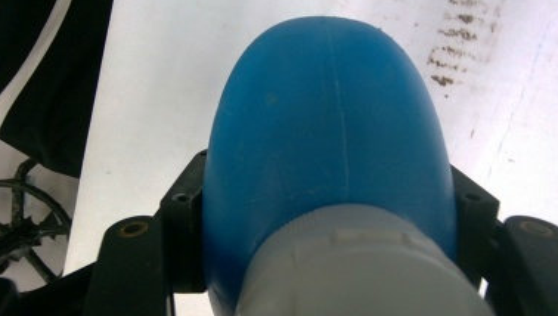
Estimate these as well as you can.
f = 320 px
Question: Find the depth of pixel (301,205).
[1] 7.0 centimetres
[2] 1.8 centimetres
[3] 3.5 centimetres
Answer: [1] 7.0 centimetres

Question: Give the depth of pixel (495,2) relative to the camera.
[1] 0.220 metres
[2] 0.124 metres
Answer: [1] 0.220 metres

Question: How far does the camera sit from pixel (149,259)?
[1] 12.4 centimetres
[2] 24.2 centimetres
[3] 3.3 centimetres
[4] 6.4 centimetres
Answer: [4] 6.4 centimetres

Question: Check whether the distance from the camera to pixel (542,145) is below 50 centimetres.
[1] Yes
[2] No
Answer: [1] Yes

